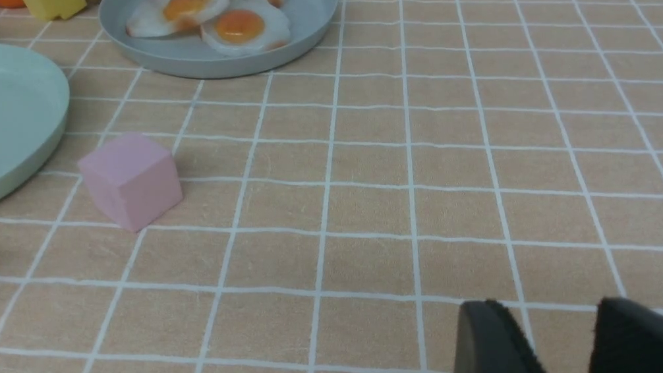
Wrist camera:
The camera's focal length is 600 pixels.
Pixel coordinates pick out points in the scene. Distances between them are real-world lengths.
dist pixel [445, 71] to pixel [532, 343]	22.8 centimeters
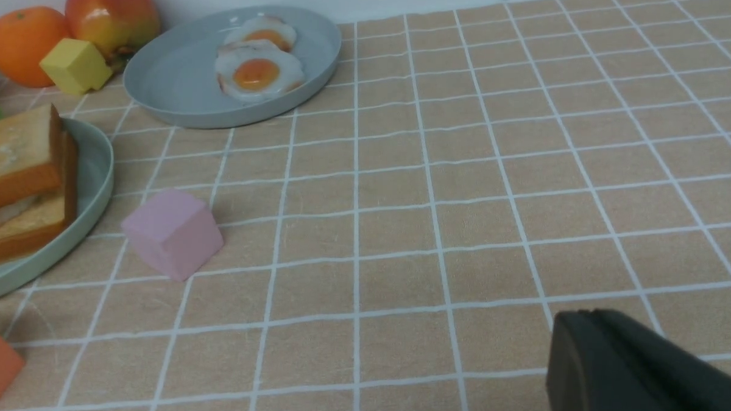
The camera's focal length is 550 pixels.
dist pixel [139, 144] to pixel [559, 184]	31.0 centimeters
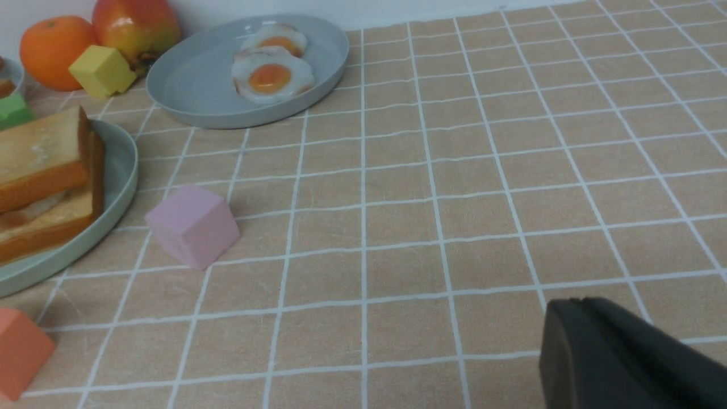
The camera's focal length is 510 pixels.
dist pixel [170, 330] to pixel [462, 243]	17.5 centimeters
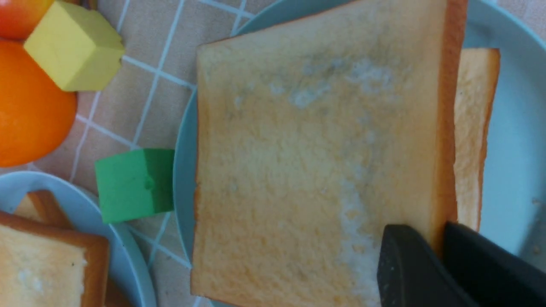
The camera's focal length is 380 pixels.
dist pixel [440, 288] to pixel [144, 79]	20.9 centimeters
